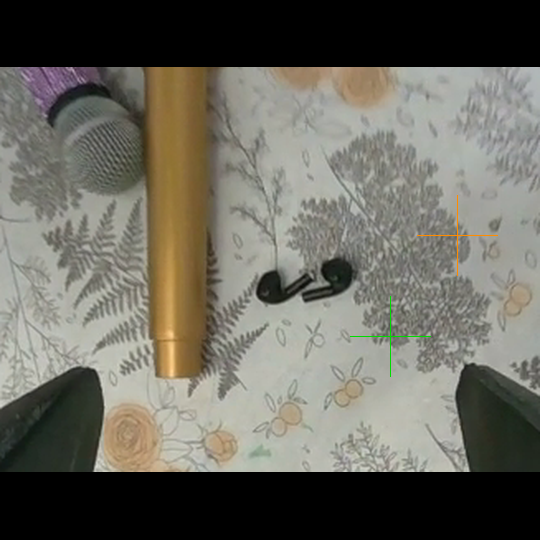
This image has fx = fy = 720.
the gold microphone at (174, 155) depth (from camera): 38.7 cm
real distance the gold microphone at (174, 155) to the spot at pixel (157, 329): 9.3 cm
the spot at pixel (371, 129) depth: 38.6 cm
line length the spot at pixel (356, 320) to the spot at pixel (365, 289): 1.7 cm
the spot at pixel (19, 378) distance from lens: 43.9 cm
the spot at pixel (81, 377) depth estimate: 13.7 cm
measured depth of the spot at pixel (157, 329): 38.2 cm
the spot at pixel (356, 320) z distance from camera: 37.4 cm
